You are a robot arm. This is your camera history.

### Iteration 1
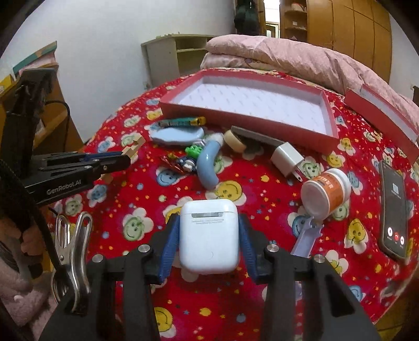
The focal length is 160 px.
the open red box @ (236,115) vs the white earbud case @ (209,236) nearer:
The white earbud case.

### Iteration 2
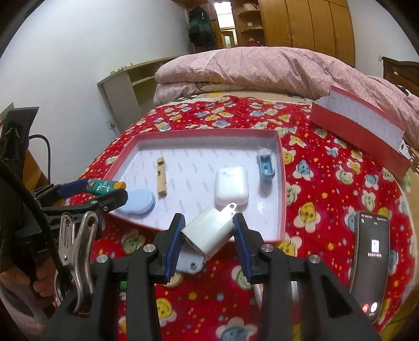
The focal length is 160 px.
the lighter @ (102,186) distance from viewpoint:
0.165 m.
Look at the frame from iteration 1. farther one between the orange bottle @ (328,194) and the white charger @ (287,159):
The white charger.
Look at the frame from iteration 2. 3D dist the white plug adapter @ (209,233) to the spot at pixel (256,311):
0.114 m.
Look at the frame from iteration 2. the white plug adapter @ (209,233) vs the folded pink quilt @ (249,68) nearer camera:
The white plug adapter.
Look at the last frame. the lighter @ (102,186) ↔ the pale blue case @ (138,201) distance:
0.065 m.
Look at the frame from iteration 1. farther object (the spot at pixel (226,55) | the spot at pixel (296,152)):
The spot at pixel (226,55).
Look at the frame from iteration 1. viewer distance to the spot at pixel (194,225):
0.106 m.
